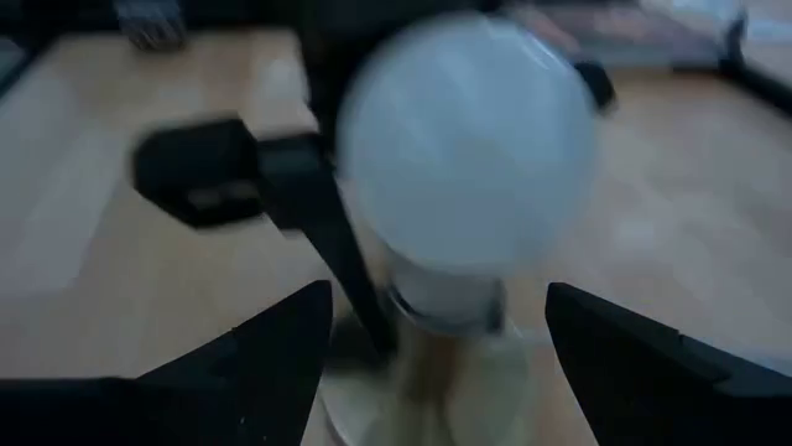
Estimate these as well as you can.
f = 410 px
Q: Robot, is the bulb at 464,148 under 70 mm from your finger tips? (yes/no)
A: yes
